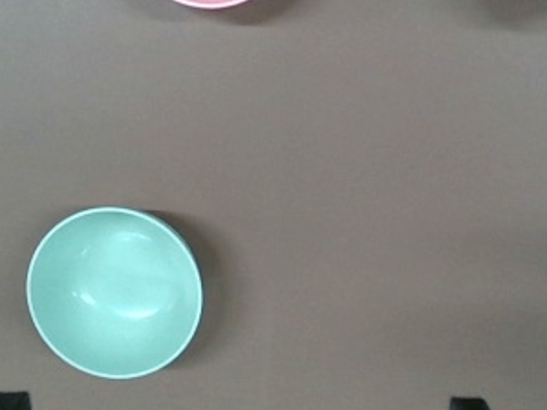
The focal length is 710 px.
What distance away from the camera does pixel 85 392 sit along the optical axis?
625 mm

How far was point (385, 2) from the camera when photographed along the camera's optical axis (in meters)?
0.537

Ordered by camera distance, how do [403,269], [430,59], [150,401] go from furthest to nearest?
[150,401], [403,269], [430,59]

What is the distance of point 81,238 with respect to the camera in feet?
1.897

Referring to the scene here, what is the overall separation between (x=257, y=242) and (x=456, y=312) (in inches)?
6.81

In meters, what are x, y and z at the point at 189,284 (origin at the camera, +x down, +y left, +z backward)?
(0.064, 0.068, -0.580)

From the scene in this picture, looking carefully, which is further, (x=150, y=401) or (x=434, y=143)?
(x=150, y=401)

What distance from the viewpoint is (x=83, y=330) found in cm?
58.9

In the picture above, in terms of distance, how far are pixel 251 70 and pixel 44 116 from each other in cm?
17.3

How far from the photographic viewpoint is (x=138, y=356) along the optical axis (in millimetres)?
585

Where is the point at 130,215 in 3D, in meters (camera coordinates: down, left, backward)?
(0.007, 0.112, -0.564)

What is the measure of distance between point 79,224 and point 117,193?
0.040 meters

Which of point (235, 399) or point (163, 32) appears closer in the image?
point (163, 32)

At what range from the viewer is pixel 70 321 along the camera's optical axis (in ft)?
1.921

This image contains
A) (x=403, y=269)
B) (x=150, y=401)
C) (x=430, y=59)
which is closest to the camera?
(x=430, y=59)

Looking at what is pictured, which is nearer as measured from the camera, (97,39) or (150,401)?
(97,39)

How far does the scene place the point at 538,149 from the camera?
0.551 meters

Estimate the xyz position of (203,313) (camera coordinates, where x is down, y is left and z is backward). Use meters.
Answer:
(0.090, 0.058, -0.602)

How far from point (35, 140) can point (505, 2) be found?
39.0 cm

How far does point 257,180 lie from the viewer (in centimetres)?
57.4

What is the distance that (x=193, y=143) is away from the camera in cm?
57.2

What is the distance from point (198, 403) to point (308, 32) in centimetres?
32.5

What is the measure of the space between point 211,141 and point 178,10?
0.107 meters
